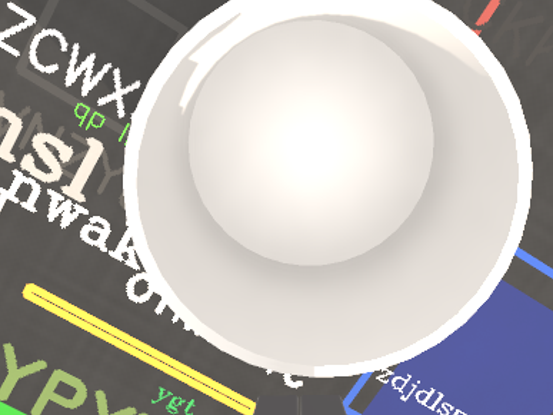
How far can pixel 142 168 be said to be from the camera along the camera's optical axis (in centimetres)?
12.9

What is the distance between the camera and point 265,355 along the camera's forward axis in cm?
13.6

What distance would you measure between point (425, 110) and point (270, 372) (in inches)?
4.53

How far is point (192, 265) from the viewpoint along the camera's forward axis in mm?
153

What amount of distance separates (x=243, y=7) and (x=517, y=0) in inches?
4.57

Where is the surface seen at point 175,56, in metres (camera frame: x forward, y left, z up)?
(0.119, 0.021, 0.032)

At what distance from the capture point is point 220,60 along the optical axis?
0.620 feet

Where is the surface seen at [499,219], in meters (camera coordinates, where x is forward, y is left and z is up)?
(0.134, -0.054, -0.003)

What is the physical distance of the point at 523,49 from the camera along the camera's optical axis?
0.627 feet

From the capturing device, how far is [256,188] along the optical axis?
0.20 metres

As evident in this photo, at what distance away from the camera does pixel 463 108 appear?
0.15m

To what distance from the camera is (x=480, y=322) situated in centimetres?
21.5
